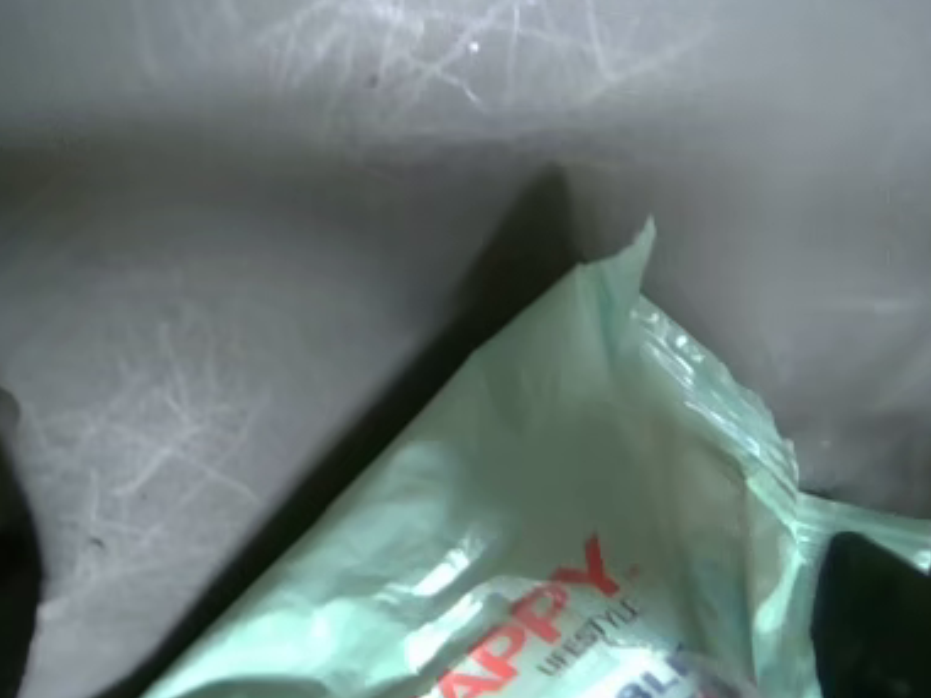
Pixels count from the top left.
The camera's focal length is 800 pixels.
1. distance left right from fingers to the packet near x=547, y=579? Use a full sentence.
The left/right displacement of the packet near x=547, y=579 relative to the tool tip is 1.6 cm right.
